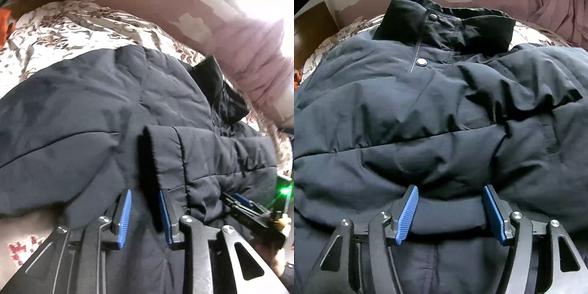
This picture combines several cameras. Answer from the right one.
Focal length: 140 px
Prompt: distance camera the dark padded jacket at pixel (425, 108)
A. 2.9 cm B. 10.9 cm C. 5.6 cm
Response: B

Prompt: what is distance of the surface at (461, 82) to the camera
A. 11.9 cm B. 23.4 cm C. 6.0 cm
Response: A

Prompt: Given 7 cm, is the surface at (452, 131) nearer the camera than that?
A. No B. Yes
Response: A

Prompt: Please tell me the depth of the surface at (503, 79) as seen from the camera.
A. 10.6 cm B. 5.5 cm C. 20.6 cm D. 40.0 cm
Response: A

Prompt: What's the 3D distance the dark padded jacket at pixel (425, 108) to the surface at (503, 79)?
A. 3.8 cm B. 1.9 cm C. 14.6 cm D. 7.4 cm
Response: D

